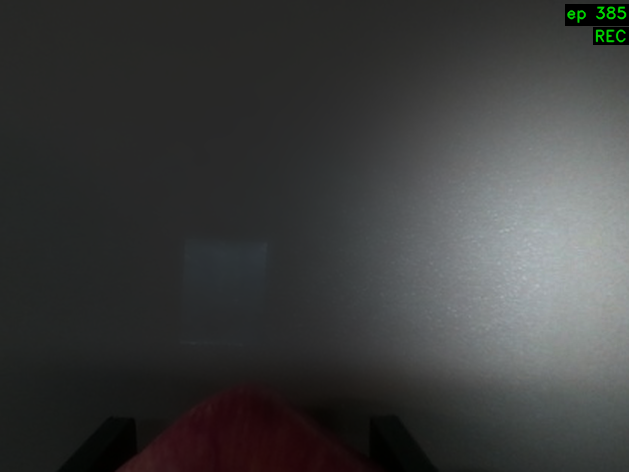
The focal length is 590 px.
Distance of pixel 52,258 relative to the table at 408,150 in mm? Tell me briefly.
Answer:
It's about 108 millimeters.
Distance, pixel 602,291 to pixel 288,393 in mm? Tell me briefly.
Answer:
That's roughly 91 millimeters.
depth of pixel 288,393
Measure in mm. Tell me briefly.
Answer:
That's 162 millimeters.
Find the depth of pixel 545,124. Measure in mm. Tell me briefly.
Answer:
It's 170 millimeters away.
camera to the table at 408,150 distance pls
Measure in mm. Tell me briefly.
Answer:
Depth: 170 millimeters.
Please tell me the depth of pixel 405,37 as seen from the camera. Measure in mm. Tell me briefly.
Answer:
Roughly 173 millimeters from the viewpoint.
